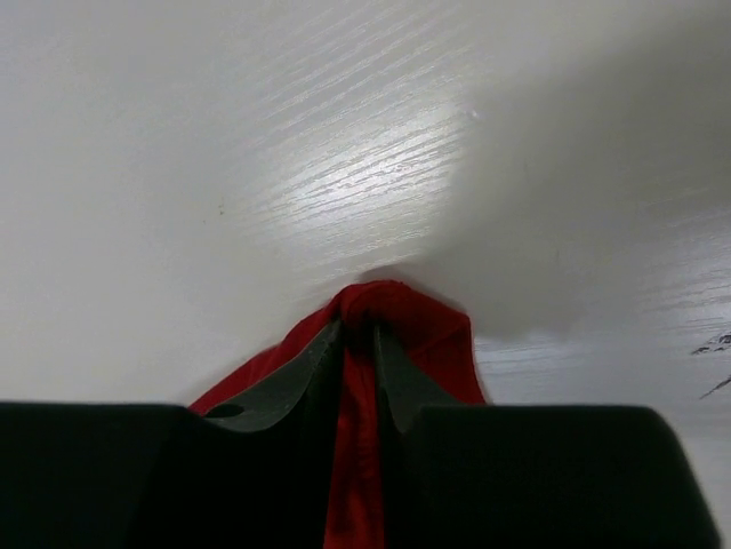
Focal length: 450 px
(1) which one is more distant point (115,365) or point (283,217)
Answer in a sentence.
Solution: Point (115,365) is deeper.
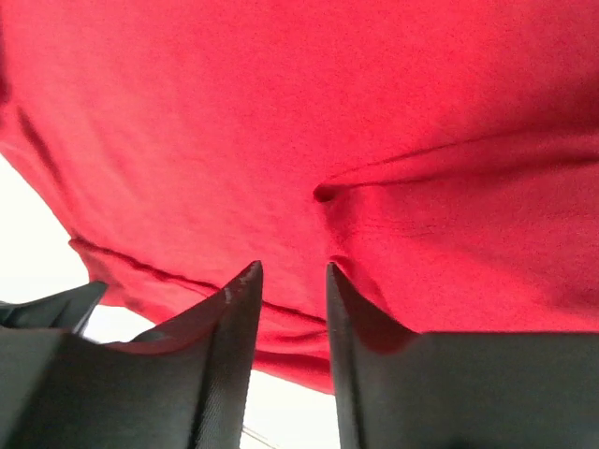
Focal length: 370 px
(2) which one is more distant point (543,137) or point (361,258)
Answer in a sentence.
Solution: Point (361,258) is deeper.
